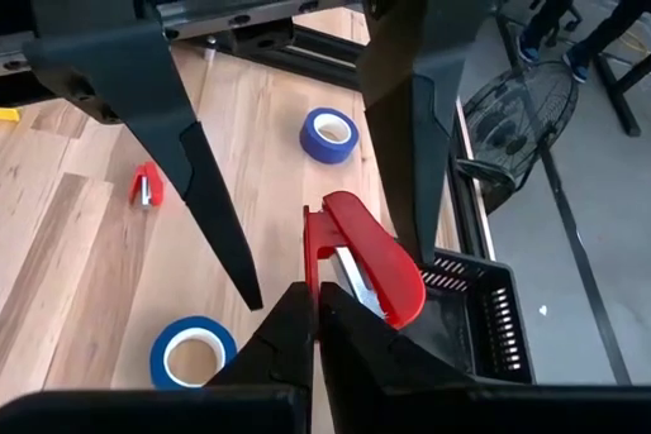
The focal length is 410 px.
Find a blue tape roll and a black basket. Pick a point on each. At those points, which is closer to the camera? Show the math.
Blue tape roll: pixel (329, 133), depth ≈ 46.8 cm
Black basket: pixel (467, 329), depth ≈ 39.4 cm
Comparison: 39.4 < 46.8
Closer: black basket
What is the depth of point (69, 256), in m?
0.329
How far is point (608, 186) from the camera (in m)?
2.112
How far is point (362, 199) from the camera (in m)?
0.446
